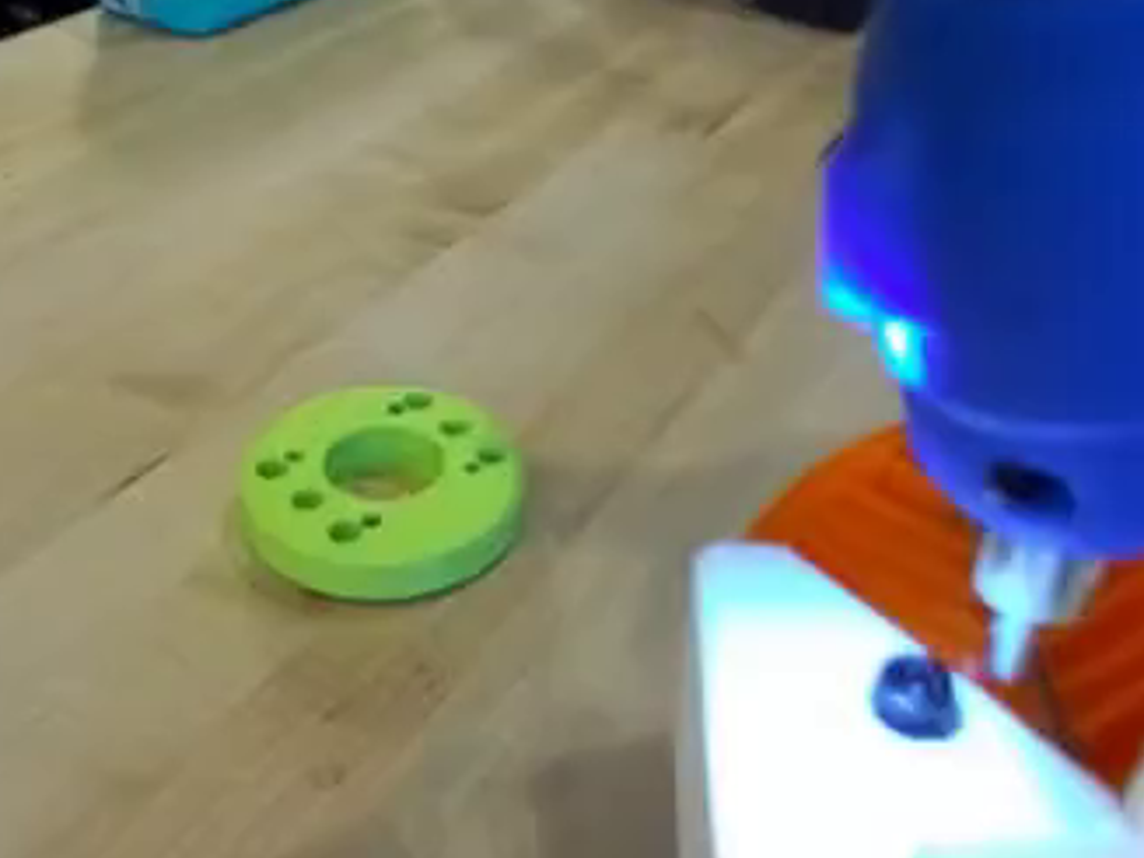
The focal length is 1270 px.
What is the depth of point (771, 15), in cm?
82.8
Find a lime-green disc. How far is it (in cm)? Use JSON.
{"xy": [386, 467], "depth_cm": 41.9}
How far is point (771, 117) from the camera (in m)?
0.696
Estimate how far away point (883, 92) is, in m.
0.095
